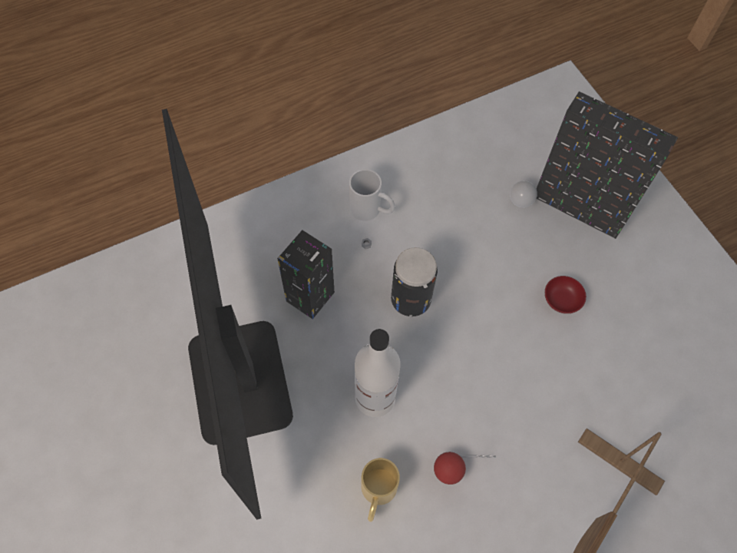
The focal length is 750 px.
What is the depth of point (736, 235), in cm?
226.9
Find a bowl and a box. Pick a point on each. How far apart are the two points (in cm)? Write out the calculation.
Bowl: pixel (565, 294), depth ≈ 150.3 cm
Box: pixel (602, 163), depth ≈ 140.9 cm
Gap in the image plane ≈ 25.3 cm
Depth gap = 150.3 - 140.9 = 9.4 cm
Distance = sqrt(gap in the image plane^2 + depth gap^2) = sqrt(25.3^2 + 9.4^2) = 27.0 cm
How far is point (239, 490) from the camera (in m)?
0.973
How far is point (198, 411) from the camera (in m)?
1.380
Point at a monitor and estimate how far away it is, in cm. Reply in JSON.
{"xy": [226, 350], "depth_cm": 119.9}
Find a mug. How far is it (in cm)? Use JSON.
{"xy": [379, 483], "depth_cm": 133.2}
